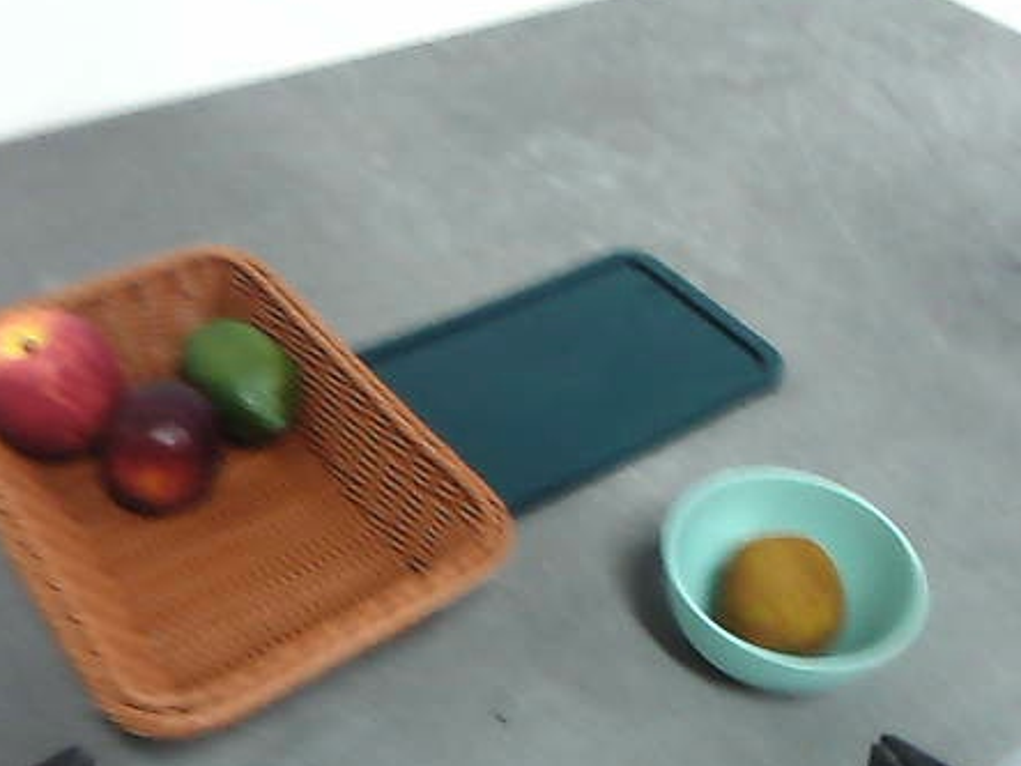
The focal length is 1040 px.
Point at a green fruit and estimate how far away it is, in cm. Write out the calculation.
Position in the image: (235, 364)
Endpoints: (207, 324), (284, 431)
Size in pixels = √((284 - 207)² + (431 - 324)²) = 132 px
Physical size ≈ 7.2 cm
Depth = focal length × physical size / size in pixels = 1040 × 7.2 / 132 = 56.7 cm
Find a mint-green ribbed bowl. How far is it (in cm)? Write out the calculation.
Position in the image: (737, 507)
Endpoints: (665, 580), (925, 580)
Size in pixels = 925 - 665 = 260 px
Physical size ≈ 12.3 cm
Depth = focal length × physical size / size in pixels = 1040 × 12.3 / 260 = 49.2 cm
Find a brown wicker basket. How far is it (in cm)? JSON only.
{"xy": [343, 530], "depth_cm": 54.9}
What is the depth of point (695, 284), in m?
0.734
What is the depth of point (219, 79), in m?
0.882
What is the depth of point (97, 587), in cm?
49.5
